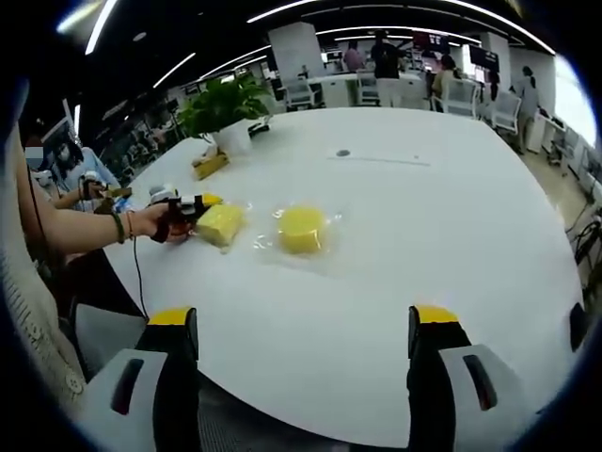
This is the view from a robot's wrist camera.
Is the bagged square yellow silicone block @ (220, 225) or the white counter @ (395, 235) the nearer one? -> white counter
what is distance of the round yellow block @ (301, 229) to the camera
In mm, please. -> 315
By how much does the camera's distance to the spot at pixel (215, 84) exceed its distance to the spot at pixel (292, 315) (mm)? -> 270
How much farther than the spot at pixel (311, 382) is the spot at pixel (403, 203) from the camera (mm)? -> 172
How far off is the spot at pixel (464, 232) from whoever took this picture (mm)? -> 269
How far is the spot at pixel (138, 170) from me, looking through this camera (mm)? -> 3858
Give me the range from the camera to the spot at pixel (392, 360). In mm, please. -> 177
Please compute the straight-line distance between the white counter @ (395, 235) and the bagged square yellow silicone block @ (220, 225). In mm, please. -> 324
